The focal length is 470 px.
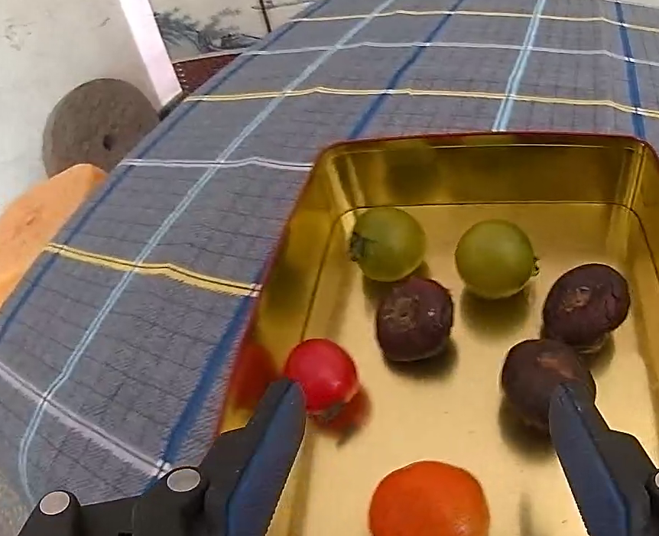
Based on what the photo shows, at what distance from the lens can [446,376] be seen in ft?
0.64

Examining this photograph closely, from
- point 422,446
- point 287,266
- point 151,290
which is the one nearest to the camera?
point 422,446

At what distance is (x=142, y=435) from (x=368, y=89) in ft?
1.05

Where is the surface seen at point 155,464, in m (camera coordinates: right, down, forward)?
(-0.086, 0.091, 0.199)

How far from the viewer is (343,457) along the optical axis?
0.601 ft

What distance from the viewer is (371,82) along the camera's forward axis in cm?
39.5

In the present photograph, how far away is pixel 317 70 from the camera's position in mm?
438

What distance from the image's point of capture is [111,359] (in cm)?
25.1

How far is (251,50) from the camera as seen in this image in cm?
53.6

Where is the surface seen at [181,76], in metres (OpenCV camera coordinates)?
(-0.595, -0.717, 1.645)

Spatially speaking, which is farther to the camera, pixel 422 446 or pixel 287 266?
pixel 287 266

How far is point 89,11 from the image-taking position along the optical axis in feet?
4.31

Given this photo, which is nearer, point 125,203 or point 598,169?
point 598,169

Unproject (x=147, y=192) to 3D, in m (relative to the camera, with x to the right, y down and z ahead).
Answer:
(-0.151, -0.060, 0.362)

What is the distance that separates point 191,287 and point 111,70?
5.188 feet

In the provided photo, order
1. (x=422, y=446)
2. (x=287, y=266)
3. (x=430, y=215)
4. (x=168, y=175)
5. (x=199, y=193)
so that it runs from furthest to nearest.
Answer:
1. (x=168, y=175)
2. (x=199, y=193)
3. (x=430, y=215)
4. (x=287, y=266)
5. (x=422, y=446)

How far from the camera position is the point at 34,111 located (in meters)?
1.26

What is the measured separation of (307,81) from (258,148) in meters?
0.11

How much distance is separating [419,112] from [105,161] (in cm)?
141.4

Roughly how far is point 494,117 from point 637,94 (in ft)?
0.43

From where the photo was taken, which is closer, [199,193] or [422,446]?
[422,446]

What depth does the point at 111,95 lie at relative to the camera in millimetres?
1420

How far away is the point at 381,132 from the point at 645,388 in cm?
24.9
